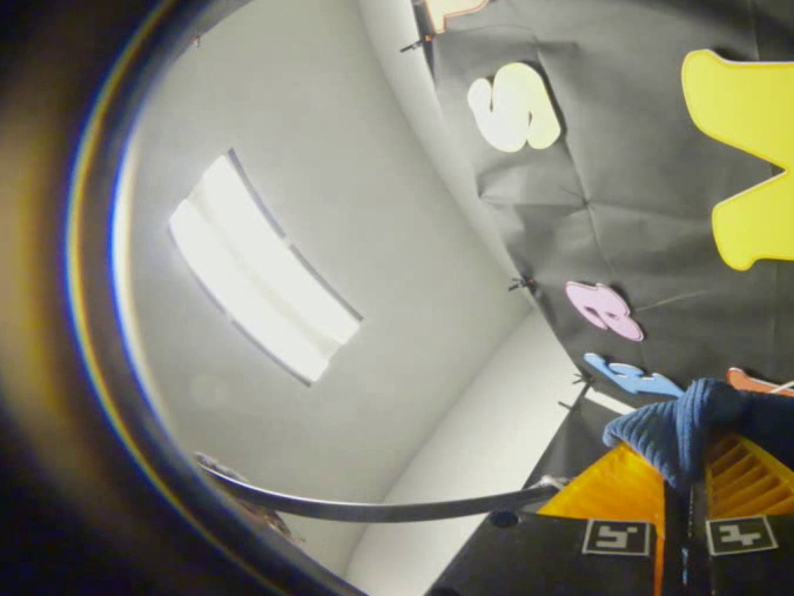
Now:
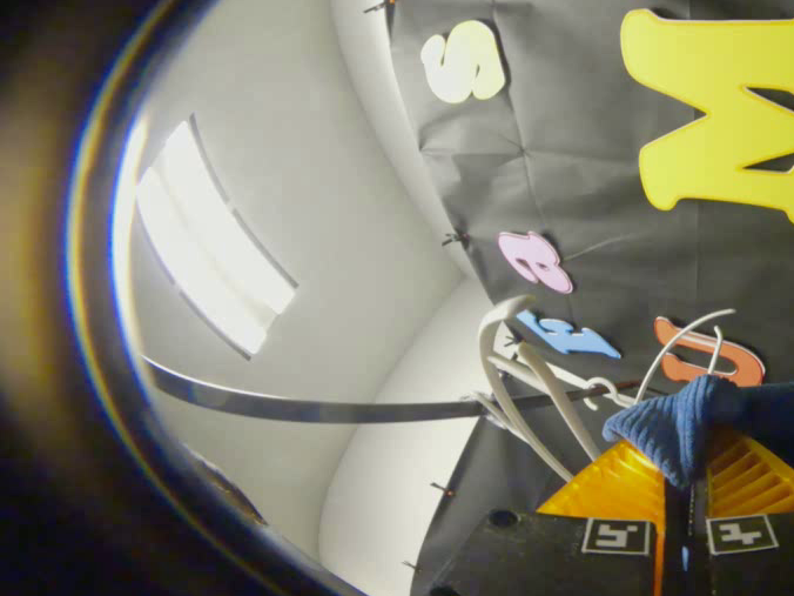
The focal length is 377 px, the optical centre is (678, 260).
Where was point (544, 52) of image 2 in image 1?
[599, 98]
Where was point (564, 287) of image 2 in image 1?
[634, 335]
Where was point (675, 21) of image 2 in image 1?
[743, 63]
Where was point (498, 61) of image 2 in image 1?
[550, 108]
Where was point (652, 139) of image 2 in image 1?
[725, 196]
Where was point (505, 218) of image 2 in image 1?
[572, 268]
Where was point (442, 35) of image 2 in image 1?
[486, 79]
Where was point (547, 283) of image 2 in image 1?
[617, 331]
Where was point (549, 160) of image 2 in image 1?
[614, 214]
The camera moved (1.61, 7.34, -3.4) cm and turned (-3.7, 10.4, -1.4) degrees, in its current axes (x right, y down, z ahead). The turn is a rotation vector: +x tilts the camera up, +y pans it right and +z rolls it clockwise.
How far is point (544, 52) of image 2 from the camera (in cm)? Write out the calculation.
In image 1: (599, 98)
Lens distortion: too large to triangulate
Estimated depth ~ 52.3 cm
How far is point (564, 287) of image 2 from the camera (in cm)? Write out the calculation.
In image 1: (634, 335)
Lens distortion: too large to triangulate
Estimated depth ~ 88.4 cm
